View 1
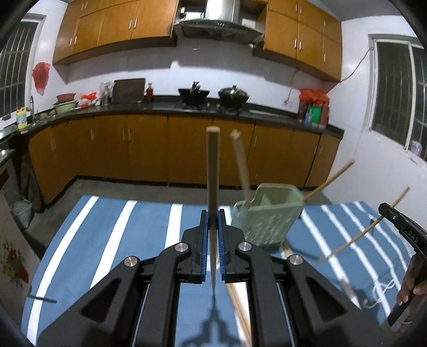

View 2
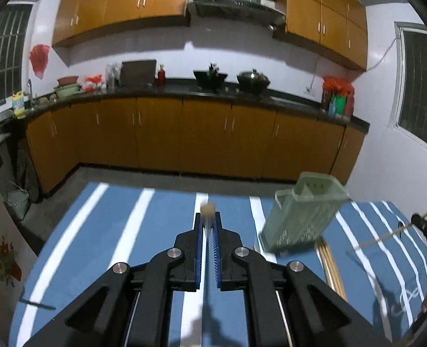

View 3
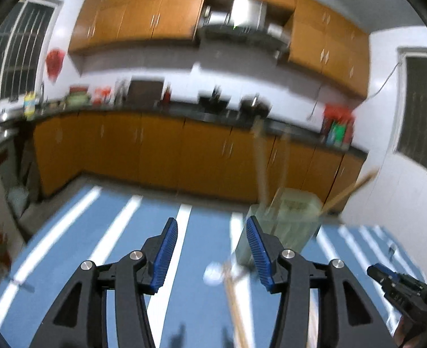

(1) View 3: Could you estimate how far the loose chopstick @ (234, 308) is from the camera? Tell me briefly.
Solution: Roughly 22.0 centimetres.
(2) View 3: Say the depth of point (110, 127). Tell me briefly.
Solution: Around 137.2 centimetres.
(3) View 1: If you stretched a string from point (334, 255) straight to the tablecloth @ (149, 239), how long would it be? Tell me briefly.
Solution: Approximately 48.2 centimetres.
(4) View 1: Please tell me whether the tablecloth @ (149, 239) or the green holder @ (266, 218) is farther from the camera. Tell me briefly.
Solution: That would be the tablecloth.
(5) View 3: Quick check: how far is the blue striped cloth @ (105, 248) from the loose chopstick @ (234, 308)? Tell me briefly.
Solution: Approximately 26.4 centimetres.
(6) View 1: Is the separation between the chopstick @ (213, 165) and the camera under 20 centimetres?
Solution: Yes
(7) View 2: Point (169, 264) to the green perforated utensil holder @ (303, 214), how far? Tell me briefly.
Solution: Around 24.7 centimetres, point to point.
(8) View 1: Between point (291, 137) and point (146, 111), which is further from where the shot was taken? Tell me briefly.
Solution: Point (291, 137), it's more distant.
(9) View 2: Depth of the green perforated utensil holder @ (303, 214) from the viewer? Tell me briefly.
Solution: The depth is 25.3 centimetres.
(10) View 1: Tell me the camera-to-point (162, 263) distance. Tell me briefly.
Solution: 6.3 centimetres from the camera.
